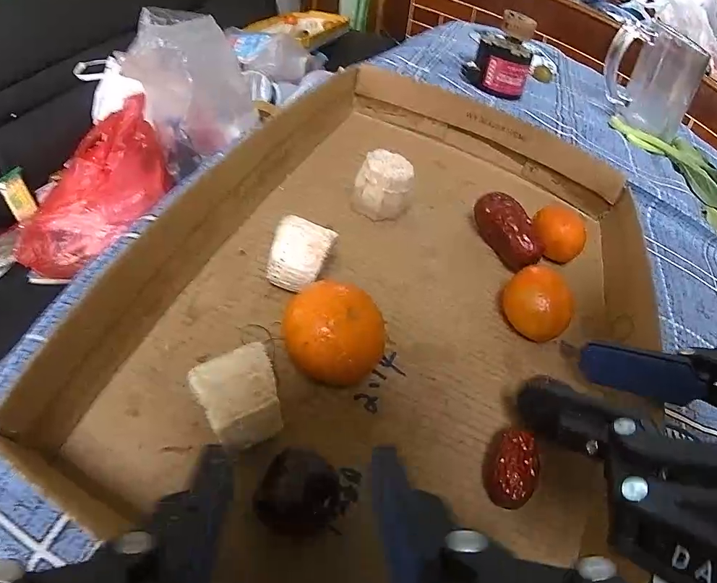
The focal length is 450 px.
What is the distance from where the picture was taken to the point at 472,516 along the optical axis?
13.6 cm

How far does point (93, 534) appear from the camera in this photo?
0.258 feet

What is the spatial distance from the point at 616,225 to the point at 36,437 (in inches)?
12.76

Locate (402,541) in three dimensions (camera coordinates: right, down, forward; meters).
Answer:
(0.010, 0.049, 0.077)

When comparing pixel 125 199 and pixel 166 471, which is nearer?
pixel 166 471

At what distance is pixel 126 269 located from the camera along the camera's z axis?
0.139m

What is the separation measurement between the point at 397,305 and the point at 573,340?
0.303ft

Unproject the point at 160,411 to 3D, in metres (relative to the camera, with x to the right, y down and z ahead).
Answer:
(-0.069, 0.041, 0.140)

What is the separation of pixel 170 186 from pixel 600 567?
2.190ft

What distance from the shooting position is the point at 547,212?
22.5 centimetres

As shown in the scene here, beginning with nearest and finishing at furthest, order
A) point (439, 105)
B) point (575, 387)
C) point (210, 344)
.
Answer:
point (210, 344), point (575, 387), point (439, 105)

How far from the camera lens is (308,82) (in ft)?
2.869

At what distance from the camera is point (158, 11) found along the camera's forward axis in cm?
62.9

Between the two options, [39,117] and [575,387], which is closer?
[575,387]

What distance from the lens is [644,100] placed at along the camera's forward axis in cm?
39.7

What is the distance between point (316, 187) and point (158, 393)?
0.138m

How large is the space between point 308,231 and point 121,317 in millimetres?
77

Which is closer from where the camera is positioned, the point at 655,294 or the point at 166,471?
the point at 166,471

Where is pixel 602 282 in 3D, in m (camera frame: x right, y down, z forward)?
(0.147, -0.009, 0.239)

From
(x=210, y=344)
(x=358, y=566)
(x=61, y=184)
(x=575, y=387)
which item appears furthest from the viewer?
(x=61, y=184)

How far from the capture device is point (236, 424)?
0.118 m

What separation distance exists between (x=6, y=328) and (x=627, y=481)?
703 millimetres

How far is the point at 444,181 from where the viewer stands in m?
0.262
